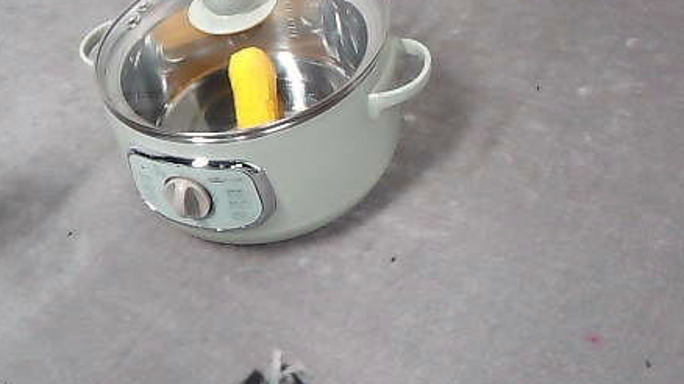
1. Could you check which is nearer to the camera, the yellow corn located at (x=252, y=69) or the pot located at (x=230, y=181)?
The pot.
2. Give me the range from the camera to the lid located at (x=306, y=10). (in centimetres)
I'd say 60.6 centimetres.
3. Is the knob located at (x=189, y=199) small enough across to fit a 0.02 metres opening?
No.
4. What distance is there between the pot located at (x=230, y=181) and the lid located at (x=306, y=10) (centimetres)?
~19.4 centimetres
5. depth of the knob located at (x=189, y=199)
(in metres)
I'd estimate 0.521 metres.
